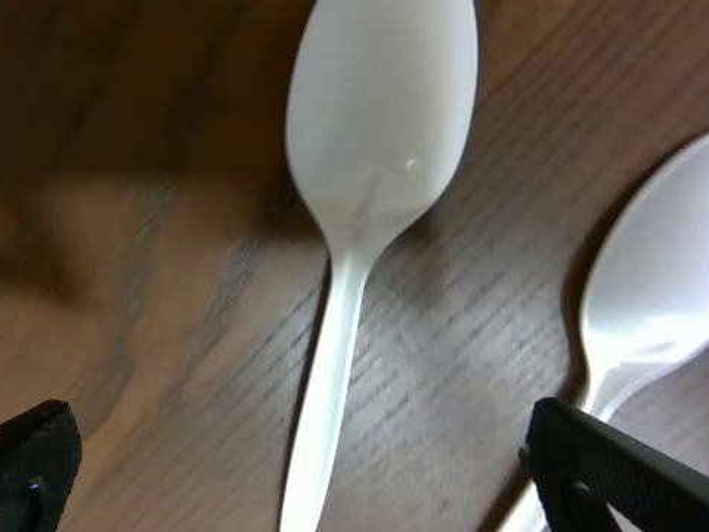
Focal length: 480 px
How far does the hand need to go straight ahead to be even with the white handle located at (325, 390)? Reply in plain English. The approach-axis offset between the TCP and the white handle located at (325, 390) is 2.7 centimeters.
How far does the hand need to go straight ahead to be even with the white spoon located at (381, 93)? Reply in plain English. The approach-axis offset between the TCP and the white spoon located at (381, 93) is 3.1 centimeters.
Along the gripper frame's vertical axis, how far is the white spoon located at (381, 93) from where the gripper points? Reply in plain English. The TCP, moving up or down in gripper coordinates to center on the white spoon located at (381, 93), needs to go 6.2 centimeters up.
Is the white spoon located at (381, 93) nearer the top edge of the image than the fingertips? Yes.
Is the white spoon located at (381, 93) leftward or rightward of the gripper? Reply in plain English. To bring the tool in line with the white spoon located at (381, 93), nudge it right.
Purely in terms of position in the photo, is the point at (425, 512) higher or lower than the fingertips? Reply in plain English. The point at (425, 512) is lower in the photo.
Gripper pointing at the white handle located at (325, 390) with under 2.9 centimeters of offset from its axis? yes
